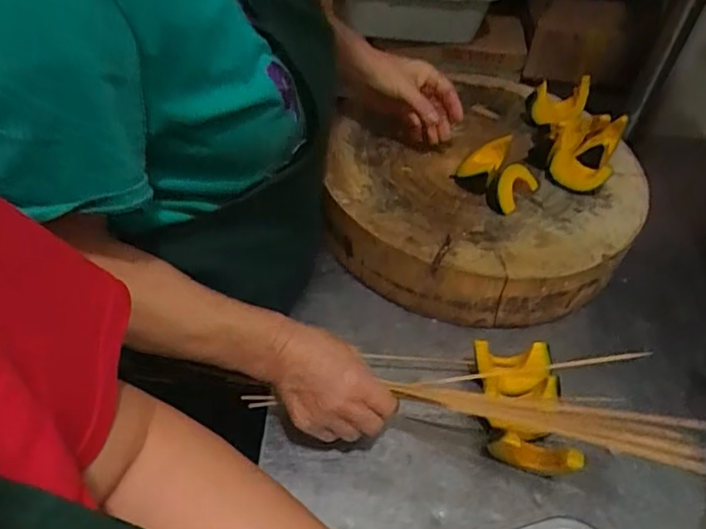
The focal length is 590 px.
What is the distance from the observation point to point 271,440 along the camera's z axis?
22.42 inches

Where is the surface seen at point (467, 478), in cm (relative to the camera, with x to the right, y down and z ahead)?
(10.8, 20.2, 55.5)

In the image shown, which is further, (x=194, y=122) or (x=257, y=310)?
(x=257, y=310)

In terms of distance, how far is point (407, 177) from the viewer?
0.724 m

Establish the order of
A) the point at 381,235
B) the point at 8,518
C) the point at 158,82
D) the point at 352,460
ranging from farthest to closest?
the point at 381,235 > the point at 352,460 > the point at 158,82 > the point at 8,518

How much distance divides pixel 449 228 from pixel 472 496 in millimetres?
282

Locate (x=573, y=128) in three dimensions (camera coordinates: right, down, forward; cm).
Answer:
(27.4, -17.0, 73.1)

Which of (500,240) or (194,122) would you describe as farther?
(500,240)

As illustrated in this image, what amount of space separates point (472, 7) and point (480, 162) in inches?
28.41

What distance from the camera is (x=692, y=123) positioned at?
51.91 inches

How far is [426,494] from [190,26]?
44.9 cm

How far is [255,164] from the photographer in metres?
0.495

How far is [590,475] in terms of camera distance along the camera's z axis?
558 millimetres

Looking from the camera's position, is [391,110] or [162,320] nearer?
[162,320]

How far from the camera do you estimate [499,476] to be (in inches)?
21.88

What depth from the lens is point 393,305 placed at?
2.257ft

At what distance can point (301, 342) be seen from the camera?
50.7 cm

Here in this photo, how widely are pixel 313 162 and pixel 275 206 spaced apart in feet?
0.181

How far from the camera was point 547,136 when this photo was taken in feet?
2.393

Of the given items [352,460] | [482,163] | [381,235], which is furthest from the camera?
[482,163]

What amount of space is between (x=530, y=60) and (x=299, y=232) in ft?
3.104

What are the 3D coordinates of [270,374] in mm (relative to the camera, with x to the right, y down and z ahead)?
(-71, 93, 500)

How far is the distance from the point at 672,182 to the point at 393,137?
0.584m
